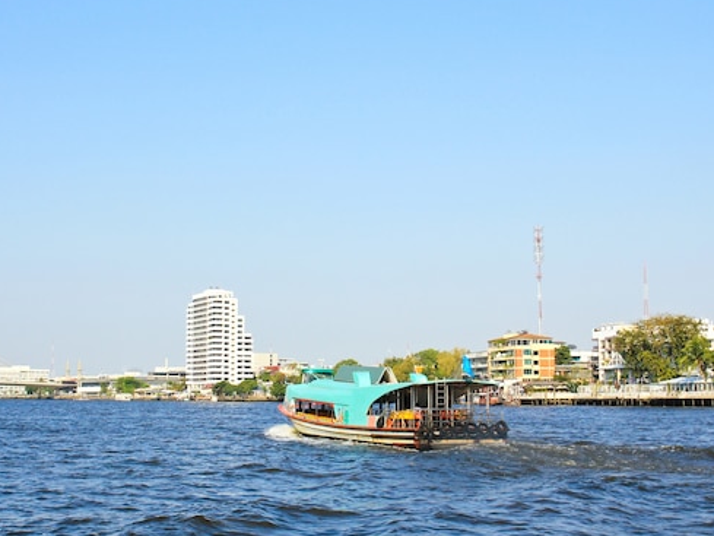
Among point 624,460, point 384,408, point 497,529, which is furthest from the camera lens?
point 384,408

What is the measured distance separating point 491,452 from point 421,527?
19.5 m

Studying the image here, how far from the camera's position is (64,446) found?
177ft

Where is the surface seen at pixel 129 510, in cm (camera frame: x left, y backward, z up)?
(679, -2730, -723)

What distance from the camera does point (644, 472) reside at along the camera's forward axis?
3529cm

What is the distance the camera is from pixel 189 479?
35323 millimetres

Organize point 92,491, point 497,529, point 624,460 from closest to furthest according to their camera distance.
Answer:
point 497,529 < point 92,491 < point 624,460

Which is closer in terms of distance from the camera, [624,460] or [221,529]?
[221,529]

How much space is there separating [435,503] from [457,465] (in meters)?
10.2

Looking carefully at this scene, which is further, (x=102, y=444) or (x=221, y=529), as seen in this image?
(x=102, y=444)

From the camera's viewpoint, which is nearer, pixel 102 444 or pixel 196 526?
pixel 196 526

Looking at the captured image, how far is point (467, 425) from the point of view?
46.6m

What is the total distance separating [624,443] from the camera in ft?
169

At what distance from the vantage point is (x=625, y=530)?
23.6 m

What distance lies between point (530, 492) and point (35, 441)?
38.1m

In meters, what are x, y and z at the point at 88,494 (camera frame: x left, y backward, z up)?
(9.06, -30.86, -7.64)

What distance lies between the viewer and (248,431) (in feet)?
233

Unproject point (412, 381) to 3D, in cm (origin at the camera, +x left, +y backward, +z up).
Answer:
(-295, -4948, -609)

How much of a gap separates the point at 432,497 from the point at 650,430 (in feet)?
137

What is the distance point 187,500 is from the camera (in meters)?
29.4

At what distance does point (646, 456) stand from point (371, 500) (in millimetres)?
17345

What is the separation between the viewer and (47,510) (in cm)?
2731

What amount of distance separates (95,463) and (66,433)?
28960mm
